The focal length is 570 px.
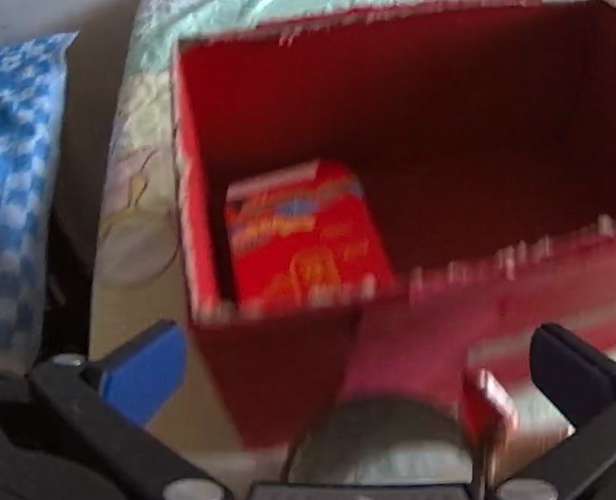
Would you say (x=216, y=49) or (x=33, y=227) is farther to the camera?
(x=33, y=227)

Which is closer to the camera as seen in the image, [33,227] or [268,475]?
[268,475]

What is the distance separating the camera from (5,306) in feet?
1.16

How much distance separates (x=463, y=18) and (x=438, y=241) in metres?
0.14

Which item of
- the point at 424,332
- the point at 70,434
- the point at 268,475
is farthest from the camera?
the point at 268,475

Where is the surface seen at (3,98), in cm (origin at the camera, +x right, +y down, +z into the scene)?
(-30.9, -14.1, 49.3)

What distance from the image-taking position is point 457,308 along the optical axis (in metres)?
0.20

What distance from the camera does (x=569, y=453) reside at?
6.8 cm

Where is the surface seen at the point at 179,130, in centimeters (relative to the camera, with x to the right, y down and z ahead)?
(-5.6, -5.1, 23.8)

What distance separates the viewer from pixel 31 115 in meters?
0.47

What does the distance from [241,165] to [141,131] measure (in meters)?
0.12

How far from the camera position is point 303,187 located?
327mm

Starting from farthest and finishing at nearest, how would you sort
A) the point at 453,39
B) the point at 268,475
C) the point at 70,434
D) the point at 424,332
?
the point at 453,39 → the point at 268,475 → the point at 424,332 → the point at 70,434

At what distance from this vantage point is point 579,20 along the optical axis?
12.72 inches

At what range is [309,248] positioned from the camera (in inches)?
11.65

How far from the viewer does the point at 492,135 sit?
385mm

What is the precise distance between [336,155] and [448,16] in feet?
0.39

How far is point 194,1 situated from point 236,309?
485 mm

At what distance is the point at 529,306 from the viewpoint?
8.48 inches

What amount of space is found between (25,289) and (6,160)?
13.6cm

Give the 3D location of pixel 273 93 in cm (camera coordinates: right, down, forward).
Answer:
(-2.1, -9.1, 32.3)

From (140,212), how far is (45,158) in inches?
5.83

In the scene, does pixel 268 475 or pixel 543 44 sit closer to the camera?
pixel 268 475
